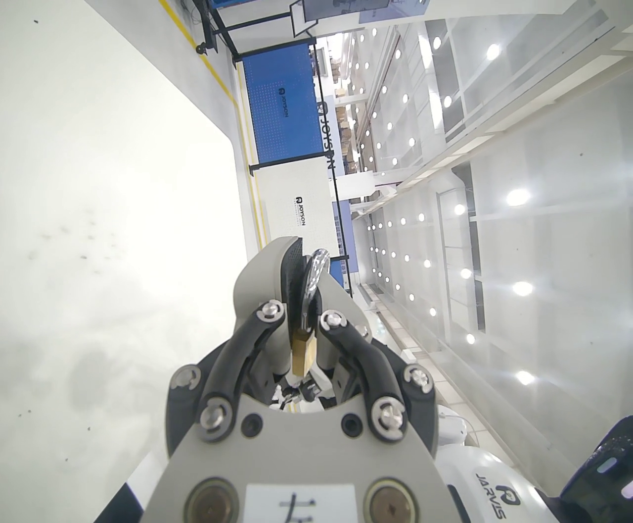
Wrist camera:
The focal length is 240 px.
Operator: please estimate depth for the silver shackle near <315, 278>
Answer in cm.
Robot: Approximately 11.6 cm.
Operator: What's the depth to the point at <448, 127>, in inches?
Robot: 182.2 in or so.
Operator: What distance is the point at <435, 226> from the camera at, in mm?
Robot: I'd say 5861 mm.
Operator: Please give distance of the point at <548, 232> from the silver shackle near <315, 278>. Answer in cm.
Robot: Close to 490.7 cm.
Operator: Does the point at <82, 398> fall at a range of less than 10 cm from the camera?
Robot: no
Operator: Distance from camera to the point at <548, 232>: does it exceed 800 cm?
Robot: no
